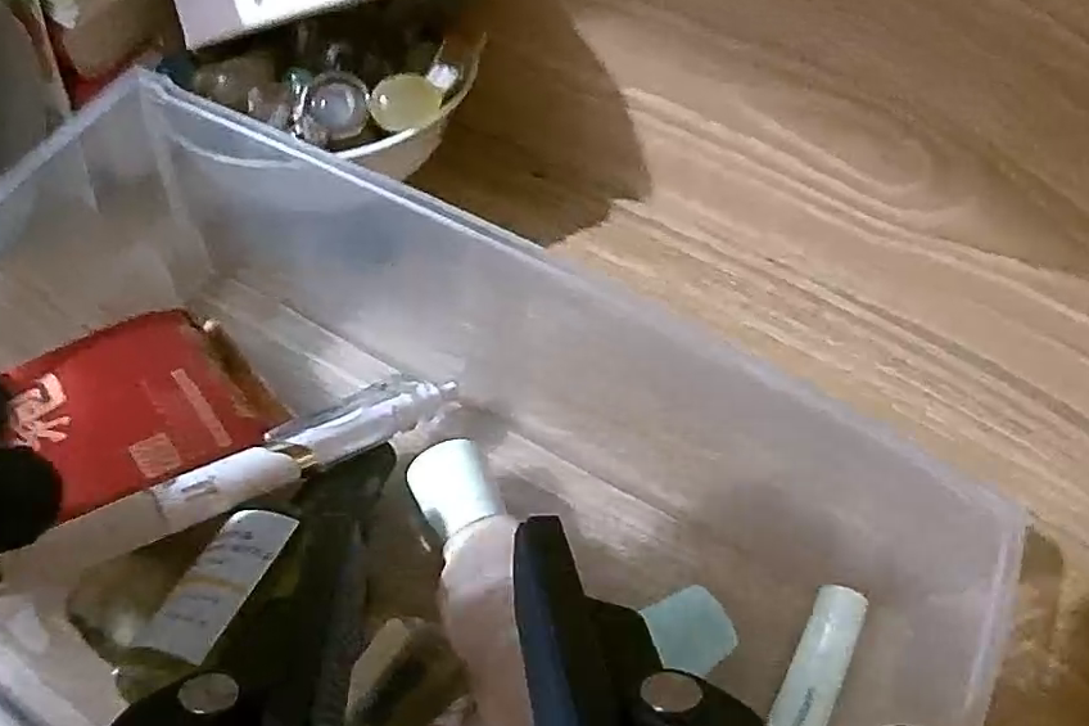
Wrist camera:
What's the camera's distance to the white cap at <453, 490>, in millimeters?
It's 196 mm away.
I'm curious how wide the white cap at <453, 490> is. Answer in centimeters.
2.0 cm or so.
